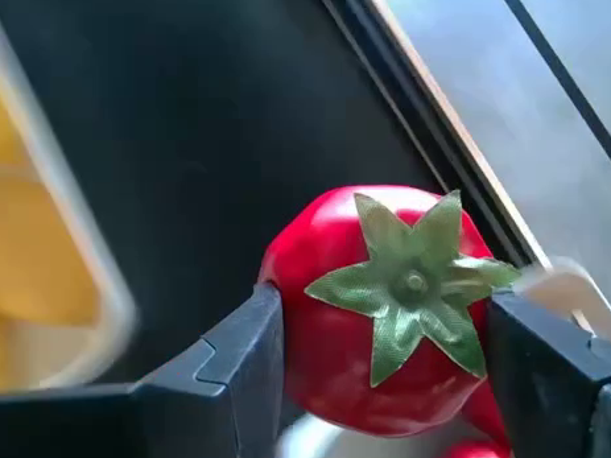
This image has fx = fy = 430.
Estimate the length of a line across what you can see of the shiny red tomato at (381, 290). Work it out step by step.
Physical span ≈ 6.3 cm
Endpoints: (341, 424), (412, 189)
Span in the image = sqrt((412 - 341)^2 + (424 - 189)^2) = 245 px
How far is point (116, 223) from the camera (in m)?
0.245
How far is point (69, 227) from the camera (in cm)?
19.4
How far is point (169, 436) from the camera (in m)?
0.045
